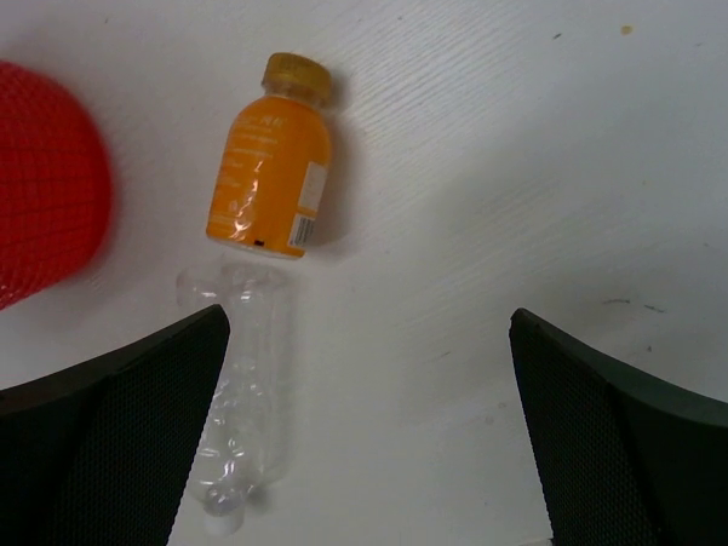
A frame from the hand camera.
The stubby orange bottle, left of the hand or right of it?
Left.
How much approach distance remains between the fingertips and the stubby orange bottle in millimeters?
127 millimetres.
